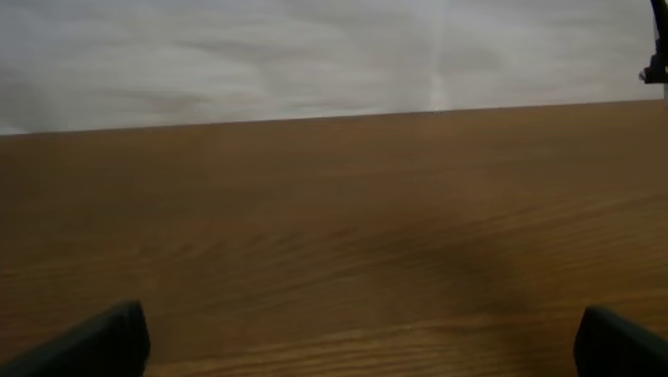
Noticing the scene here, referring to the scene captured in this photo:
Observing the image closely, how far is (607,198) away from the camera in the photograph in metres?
0.472

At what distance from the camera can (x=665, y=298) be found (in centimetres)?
34.7

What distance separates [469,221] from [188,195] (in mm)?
290

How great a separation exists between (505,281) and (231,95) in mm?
426

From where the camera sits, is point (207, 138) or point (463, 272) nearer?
point (463, 272)

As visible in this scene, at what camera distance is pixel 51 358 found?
0.075 meters

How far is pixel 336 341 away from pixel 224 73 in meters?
0.407

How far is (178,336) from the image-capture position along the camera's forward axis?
322mm

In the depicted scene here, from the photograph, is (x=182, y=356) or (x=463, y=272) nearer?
(x=182, y=356)

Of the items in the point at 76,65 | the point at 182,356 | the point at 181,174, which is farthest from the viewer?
the point at 76,65

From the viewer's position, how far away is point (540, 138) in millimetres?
599

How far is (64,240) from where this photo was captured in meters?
0.411

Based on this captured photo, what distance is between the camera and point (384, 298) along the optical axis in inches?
13.82

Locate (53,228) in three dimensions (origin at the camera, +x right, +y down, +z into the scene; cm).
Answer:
(-26.0, 3.7, 42.7)

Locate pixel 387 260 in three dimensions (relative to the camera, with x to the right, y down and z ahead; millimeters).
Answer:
(46, 62, 389)

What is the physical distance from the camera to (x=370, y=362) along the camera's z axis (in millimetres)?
302

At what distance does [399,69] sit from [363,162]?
0.175m

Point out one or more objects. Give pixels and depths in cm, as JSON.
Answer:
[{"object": "pale wall", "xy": [202, 15], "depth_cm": 55.2}]
